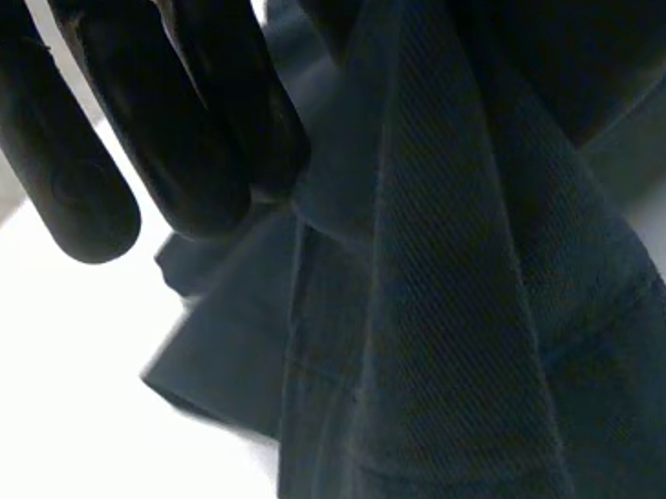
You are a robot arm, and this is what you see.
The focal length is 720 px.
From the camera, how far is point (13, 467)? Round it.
about 0.33 m
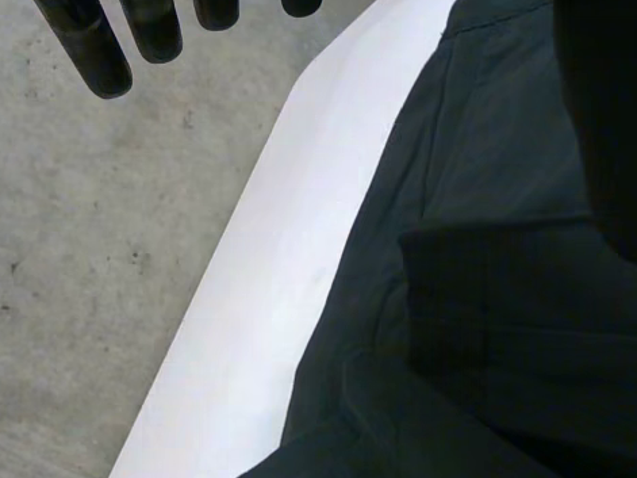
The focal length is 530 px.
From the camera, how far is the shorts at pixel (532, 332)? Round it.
about 0.16 m
